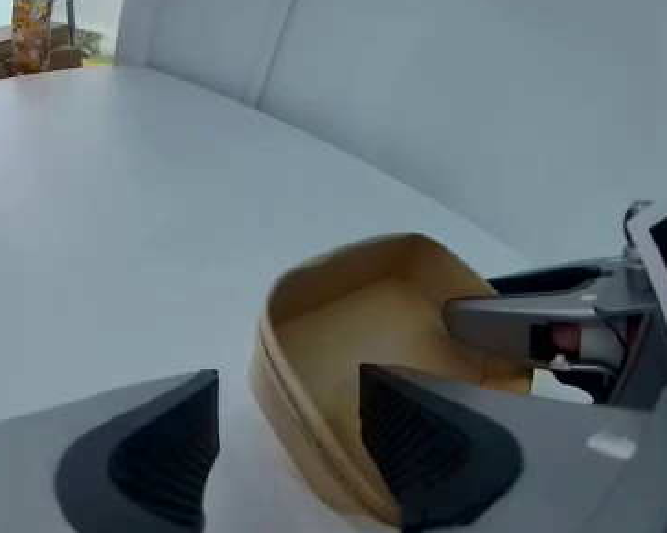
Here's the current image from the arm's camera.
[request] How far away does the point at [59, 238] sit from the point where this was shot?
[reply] Approx. 0.126m.
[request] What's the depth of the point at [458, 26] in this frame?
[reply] Approx. 0.383m.
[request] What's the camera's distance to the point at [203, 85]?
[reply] Approx. 0.475m.
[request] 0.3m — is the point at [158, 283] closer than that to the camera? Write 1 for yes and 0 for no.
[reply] 1
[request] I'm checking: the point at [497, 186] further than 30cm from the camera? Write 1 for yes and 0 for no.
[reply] 1
